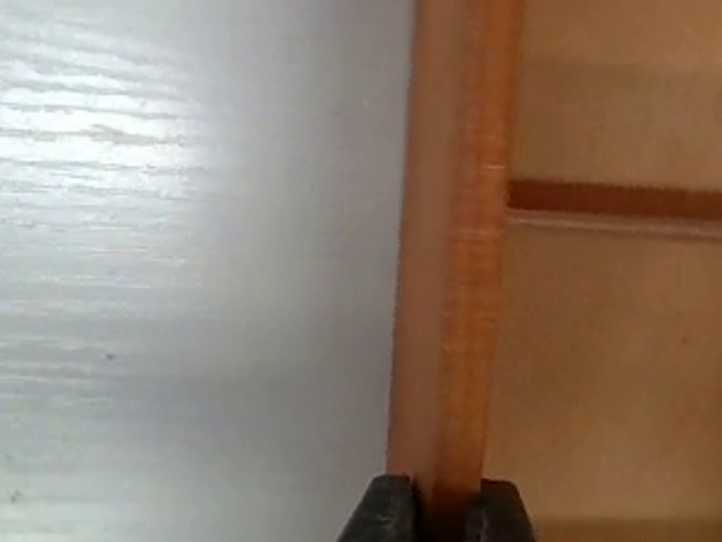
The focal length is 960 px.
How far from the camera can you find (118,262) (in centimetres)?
16.5

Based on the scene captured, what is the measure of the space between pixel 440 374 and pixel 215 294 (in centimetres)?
5.8

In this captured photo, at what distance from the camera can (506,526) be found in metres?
0.113

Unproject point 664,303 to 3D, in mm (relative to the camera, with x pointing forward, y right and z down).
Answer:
(167, 55, 6)

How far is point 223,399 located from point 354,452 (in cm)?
2.5

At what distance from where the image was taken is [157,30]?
159mm

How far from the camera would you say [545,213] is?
13.9cm

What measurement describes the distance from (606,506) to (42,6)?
0.415 feet

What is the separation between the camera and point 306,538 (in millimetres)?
176

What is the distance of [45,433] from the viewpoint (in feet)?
0.554

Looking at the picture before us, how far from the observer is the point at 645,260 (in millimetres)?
166

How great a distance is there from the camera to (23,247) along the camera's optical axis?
0.163 metres

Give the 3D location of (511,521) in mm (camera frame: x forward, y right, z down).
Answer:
(114, 18, 31)

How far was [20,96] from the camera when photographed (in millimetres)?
160

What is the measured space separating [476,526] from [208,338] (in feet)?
0.229

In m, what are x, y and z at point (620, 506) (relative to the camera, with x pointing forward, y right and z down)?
(0.173, 0.049, 0.044)

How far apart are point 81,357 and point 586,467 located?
91 mm

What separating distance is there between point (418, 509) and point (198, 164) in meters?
0.071
